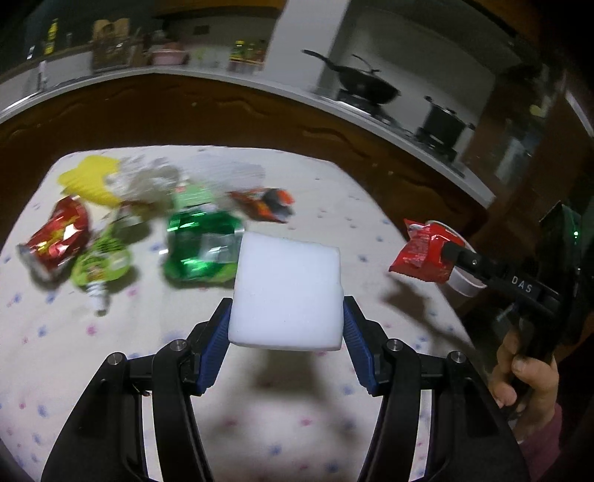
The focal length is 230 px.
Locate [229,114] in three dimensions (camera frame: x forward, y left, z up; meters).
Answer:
(0.899, 0.256, 0.590)

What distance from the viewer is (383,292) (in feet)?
0.890

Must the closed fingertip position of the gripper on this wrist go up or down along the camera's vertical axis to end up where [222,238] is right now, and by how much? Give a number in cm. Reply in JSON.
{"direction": "up", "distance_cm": 4.0}

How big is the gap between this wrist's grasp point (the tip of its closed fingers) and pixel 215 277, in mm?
100

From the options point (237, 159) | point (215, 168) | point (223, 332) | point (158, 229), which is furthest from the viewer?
point (237, 159)

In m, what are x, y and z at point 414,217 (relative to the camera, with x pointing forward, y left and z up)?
(0.839, -0.531, 0.109)

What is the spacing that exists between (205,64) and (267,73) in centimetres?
59.2

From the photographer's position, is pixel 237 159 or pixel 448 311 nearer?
pixel 448 311

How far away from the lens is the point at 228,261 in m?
0.207

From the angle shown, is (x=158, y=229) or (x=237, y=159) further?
(x=237, y=159)

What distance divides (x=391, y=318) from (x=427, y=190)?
0.729 metres

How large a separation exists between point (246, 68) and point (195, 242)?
4.357 ft

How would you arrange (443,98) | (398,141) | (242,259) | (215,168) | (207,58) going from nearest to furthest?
(242,259) → (215,168) → (398,141) → (443,98) → (207,58)

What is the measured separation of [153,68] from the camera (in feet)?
2.944

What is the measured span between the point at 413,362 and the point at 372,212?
37.8cm

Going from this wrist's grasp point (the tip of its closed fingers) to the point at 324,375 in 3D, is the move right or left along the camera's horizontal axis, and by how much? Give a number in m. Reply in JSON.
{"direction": "right", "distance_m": 0.034}

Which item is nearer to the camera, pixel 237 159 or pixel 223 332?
pixel 223 332

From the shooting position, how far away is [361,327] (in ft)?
0.278

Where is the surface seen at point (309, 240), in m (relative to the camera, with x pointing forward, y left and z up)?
(0.304, -0.031, 0.006)

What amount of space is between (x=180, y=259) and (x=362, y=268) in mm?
222

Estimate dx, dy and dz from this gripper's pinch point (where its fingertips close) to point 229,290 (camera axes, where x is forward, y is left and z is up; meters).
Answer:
(0.085, 0.054, -0.010)

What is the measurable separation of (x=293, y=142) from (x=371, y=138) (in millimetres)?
313

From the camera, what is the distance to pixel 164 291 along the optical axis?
19.0 cm

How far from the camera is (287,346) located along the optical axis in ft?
0.314

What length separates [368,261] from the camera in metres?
0.307

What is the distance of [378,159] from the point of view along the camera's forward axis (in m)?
0.776

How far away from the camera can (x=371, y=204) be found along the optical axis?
423 mm
